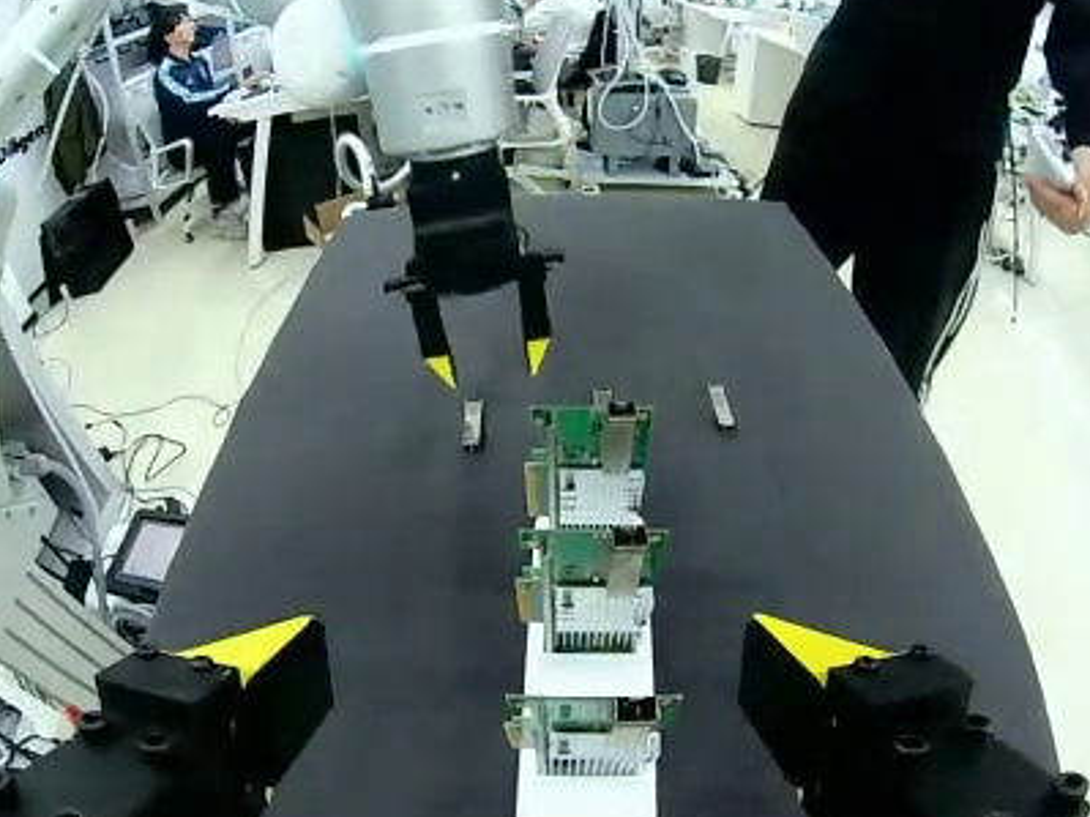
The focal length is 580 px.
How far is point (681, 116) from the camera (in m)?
2.279
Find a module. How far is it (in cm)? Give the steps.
Pixel: (583, 586)
Edge pixels: (517, 588), (651, 588)
Apparent span = 651 - 517 = 134 px
True span ≈ 6.6 cm
Depth = focal length * true span / apparent span = 580 * 6.6 / 134 = 28.6 cm
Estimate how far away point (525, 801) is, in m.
0.280
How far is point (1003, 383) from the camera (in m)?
1.638
